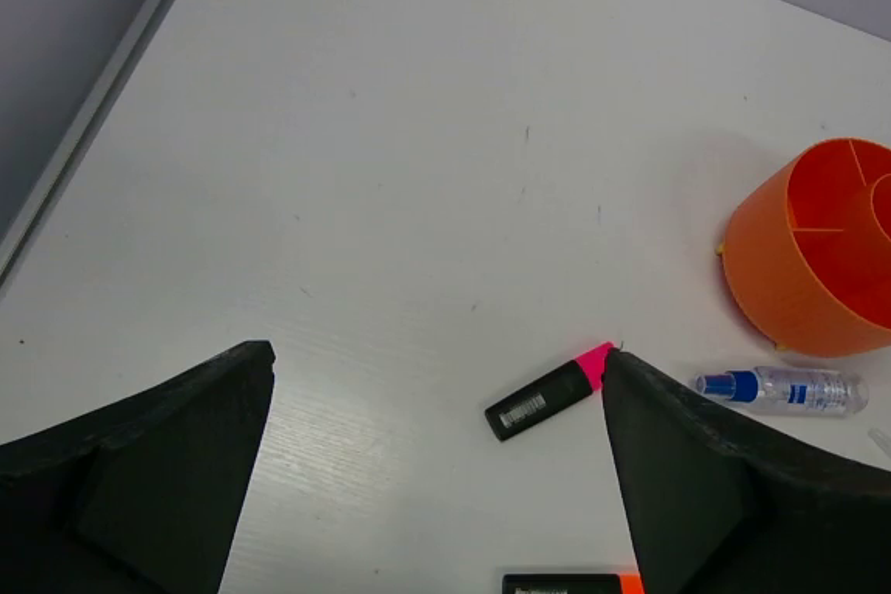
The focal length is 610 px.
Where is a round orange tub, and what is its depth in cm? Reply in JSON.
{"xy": [839, 253], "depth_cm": 41.1}
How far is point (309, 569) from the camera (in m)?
0.357
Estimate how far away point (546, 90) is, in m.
0.514
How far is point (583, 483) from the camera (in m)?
0.406
